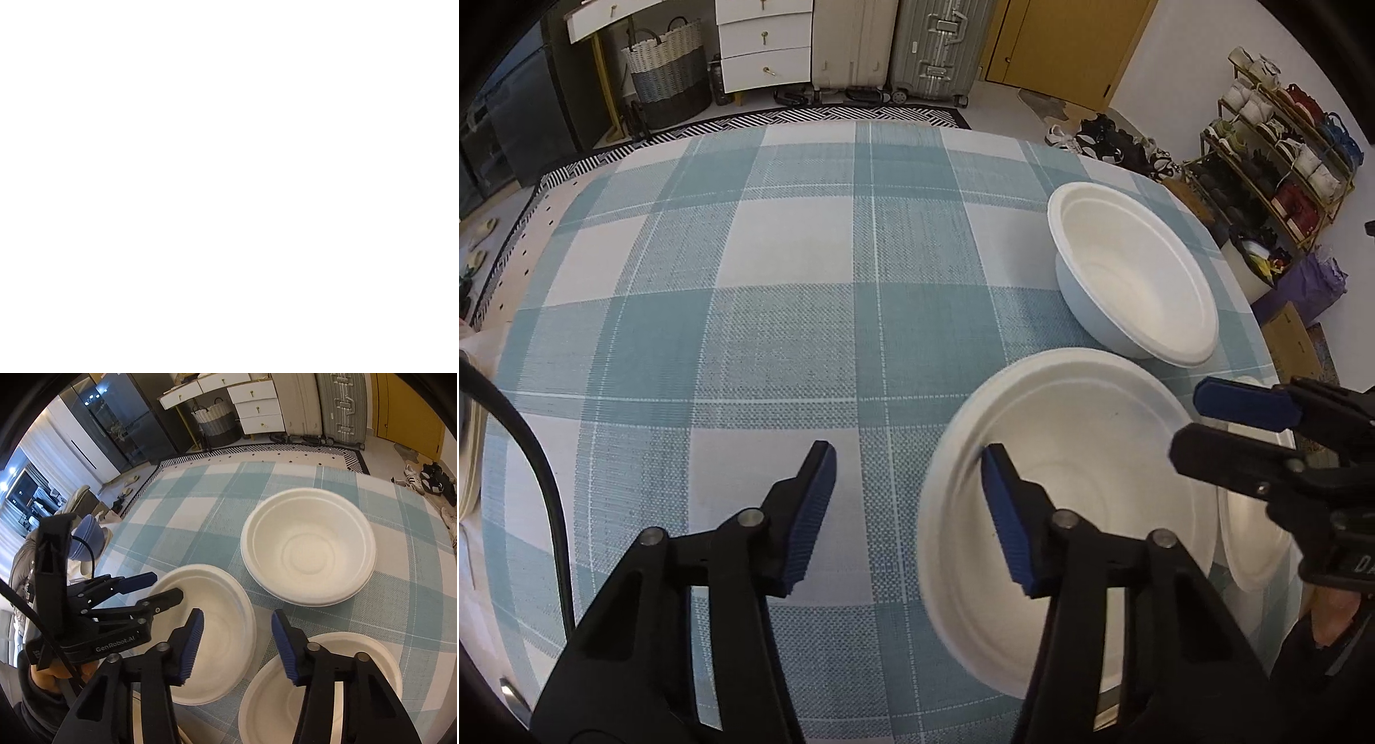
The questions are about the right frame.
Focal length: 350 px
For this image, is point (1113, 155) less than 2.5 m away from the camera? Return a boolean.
True
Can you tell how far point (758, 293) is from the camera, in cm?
16.6 cm
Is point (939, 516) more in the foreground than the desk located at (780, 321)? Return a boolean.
True
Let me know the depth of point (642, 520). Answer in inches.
4.3 in
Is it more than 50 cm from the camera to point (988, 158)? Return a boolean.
False
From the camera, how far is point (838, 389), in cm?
15.2 cm
